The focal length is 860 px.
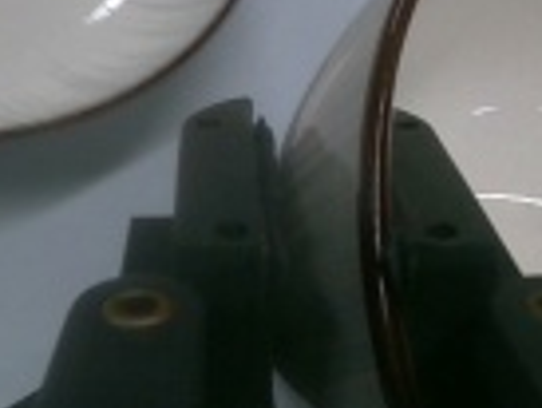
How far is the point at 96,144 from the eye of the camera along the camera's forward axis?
20.6 centimetres

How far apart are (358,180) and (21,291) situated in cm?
11.9

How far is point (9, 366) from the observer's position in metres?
0.18

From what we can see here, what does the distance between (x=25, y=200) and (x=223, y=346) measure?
12.6 centimetres

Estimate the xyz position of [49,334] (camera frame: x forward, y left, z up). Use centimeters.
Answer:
(18.4, 4.8, -2.8)

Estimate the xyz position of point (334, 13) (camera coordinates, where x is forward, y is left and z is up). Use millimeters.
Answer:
(258, -19, 58)

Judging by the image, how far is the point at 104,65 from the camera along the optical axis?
0.636 ft

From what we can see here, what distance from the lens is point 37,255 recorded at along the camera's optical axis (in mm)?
189

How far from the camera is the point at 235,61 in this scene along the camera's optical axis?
0.23 meters

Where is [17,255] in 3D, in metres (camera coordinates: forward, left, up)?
(0.187, 0.056, -0.011)

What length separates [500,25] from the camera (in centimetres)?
16.1

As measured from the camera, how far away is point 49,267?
0.621ft

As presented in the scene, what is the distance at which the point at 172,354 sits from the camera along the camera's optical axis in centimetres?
6.4

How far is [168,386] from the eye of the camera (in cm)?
6.1

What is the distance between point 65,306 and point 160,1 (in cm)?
7.5
